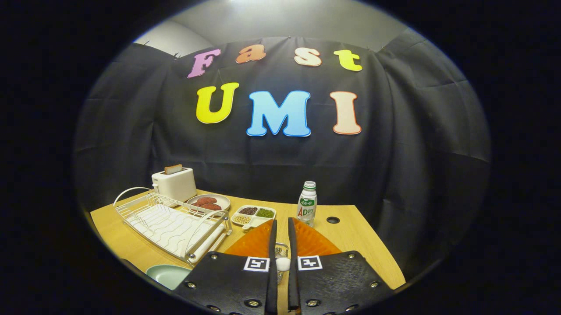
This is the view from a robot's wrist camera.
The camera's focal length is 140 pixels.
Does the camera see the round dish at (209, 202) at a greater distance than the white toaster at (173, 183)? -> yes
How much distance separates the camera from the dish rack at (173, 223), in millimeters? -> 347 mm
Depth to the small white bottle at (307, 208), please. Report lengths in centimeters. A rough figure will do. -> 42 cm
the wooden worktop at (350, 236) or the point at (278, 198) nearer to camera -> the wooden worktop at (350, 236)
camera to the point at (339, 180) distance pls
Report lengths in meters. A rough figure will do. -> 0.75 m
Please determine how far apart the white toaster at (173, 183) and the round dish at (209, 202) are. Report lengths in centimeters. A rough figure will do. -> 20 cm
